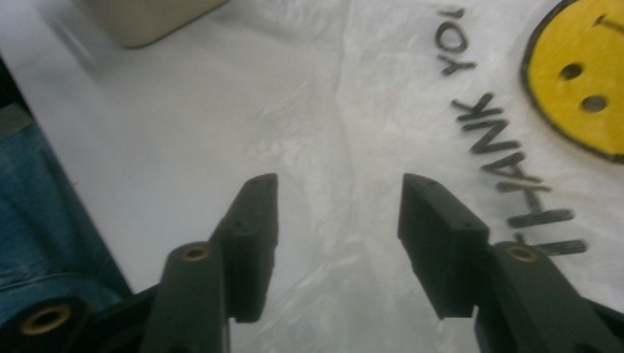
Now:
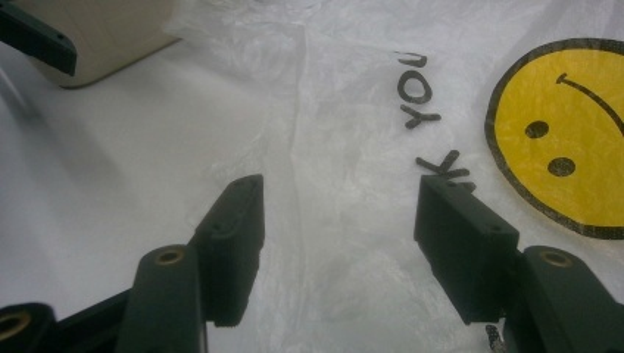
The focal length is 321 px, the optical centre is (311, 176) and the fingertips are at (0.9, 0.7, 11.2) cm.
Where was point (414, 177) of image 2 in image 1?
[449, 117]
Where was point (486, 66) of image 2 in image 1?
[523, 16]
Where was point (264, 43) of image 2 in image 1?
[305, 3]
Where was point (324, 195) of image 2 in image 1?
[367, 131]
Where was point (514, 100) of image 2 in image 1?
[550, 45]
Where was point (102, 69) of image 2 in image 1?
[159, 30]
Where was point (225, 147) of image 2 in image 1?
[274, 96]
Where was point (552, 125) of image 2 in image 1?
[587, 66]
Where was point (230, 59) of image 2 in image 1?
[275, 18]
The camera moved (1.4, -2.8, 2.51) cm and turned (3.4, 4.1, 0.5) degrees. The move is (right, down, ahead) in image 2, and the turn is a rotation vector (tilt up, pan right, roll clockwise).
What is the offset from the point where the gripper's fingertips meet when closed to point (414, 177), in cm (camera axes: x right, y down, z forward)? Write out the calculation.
Match in image 1: (449, 117)
Lens distortion: small
Without the rotation = (449, 117) rotated by (-3.4, -4.1, -0.5) degrees = (421, 137)
Disparity in y = 137 - 177 = -40 px
Pixels from centre = 137 - 176 = -39 px
Depth = (focal length × move down - pixels from centre × move ahead) / disparity = (321 × (-2.8) - (-39) × 2.51) / (-40) = (-898.8 - (-97.89)) / (-40) = -800.91 / (-40) = 20.0 cm
Right of the camera = (x - centre x) × depth / focal length = (414 - 311) × 20.0 / 321 = 6.4 cm
Down from the camera = (y - centre y) × depth / focal length = (177 - 176) × 20.0 / 321 = 0.1 cm
From the fingertips = (right, down, depth) - fingertips = (6.4, 0.1, 20.0) - (0.9, 0.7, 11.2) = (5.5, -0.6, 8.8) cm
Would the fingertips close on that exact spot? no
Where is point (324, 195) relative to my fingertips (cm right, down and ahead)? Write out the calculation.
Match in image 1: (367, 131)
Lens distortion: small
Without the rotation = (367, 131) rotated by (-3.4, -4.1, -0.5) degrees = (343, 150)
Disparity in y = 150 - 195 = -45 px
Pixels from centre = 150 - 176 = -26 px
Depth = (focal length × move down - pixels from centre × move ahead) / disparity = (321 × (-2.8) - (-26) × 2.51) / (-45) = (-898.8 - (-65.26)) / (-45) = -833.54 / (-45) = 18.5 cm
Right of the camera = (x - centre x) × depth / focal length = (324 - 311) × 18.5 / 321 = 0.7 cm
Down from the camera = (y - centre y) × depth / focal length = (195 - 176) × 18.5 / 321 = 1.1 cm
From the fingertips = (right, down, depth) - fingertips = (0.7, 1.1, 18.5) - (0.9, 0.7, 11.2) = (-0.2, 0.4, 7.3) cm
Would the fingertips close on that exact spot? no
